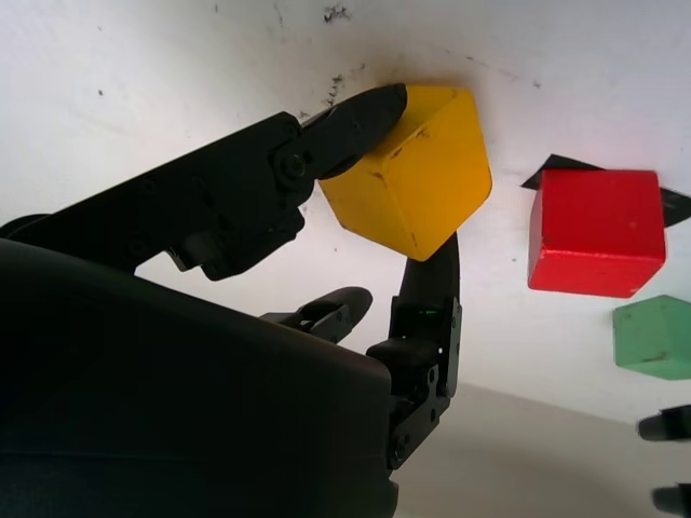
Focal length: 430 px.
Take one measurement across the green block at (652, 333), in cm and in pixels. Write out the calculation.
Actual size ≈ 5.9 cm
Edges: (652, 298), (652, 375)
Size in the image = 375 - 298 = 77 px
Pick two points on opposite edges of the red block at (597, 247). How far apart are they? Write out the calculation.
Actual size ≈ 6.0 cm
Edges: (596, 295), (600, 171)
Size in the image = sqrt((600 - 596)^2 + (295 - 171)^2) = 124 px
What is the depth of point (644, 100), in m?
0.16
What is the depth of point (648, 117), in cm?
16.9
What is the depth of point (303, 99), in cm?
20.2
